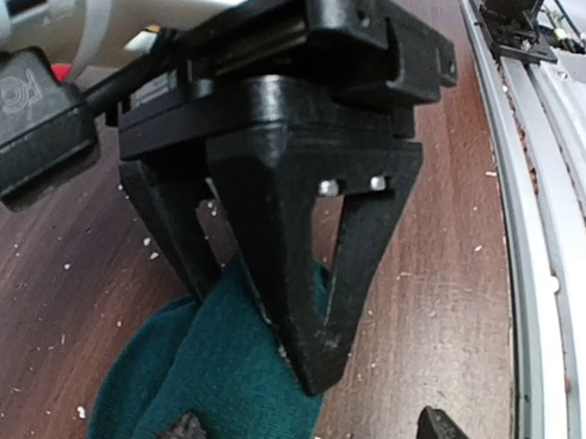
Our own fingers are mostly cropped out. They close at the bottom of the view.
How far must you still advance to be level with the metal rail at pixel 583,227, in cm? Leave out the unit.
10.4

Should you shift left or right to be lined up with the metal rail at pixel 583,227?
right

